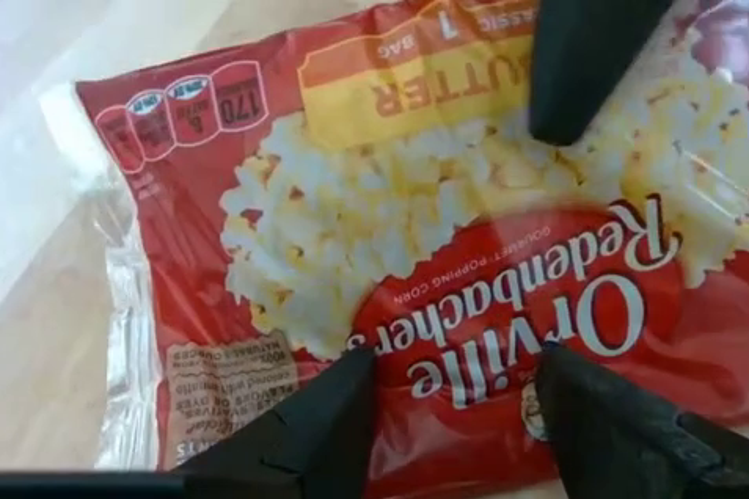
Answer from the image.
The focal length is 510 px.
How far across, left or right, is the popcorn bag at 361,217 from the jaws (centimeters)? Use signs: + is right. -2.0
